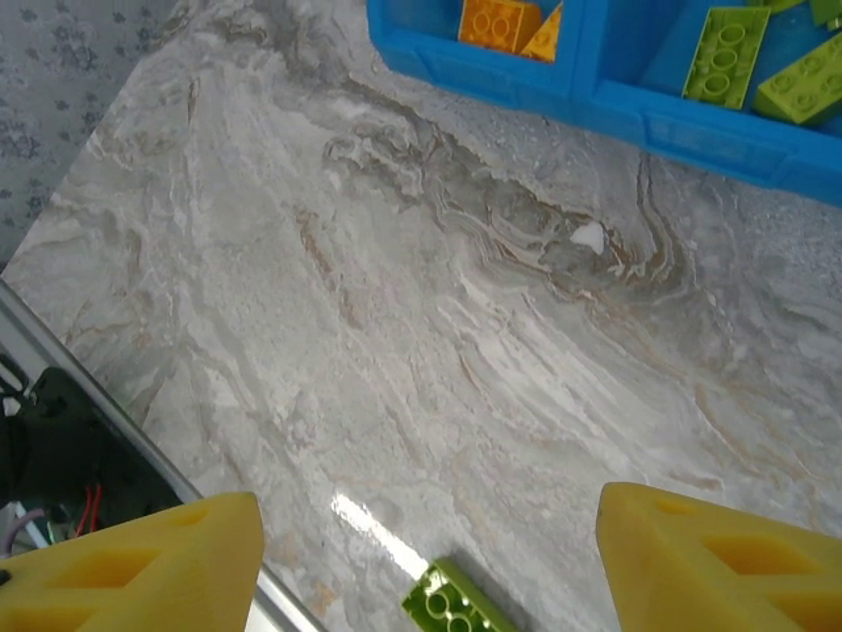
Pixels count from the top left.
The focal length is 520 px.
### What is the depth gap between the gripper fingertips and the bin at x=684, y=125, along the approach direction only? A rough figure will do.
20 centimetres

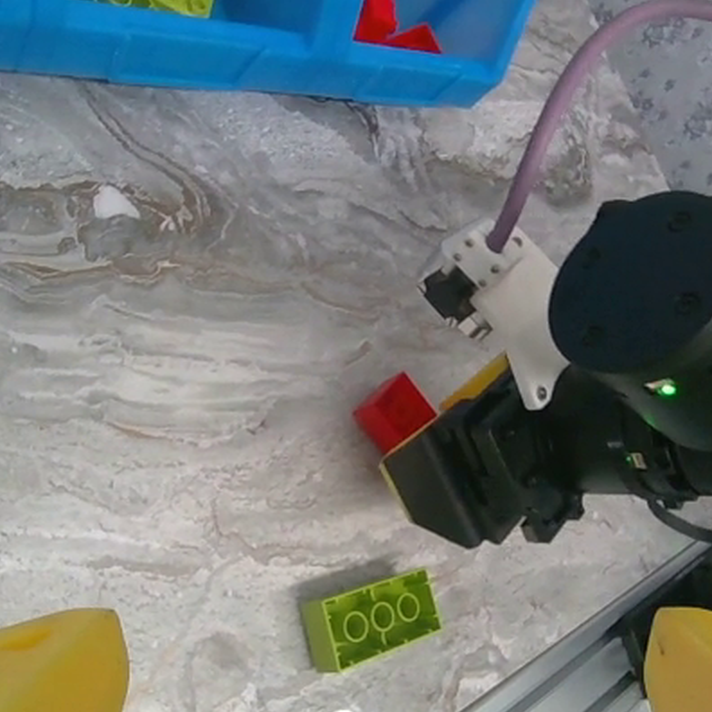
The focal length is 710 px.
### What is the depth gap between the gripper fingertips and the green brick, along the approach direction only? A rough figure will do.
17 centimetres

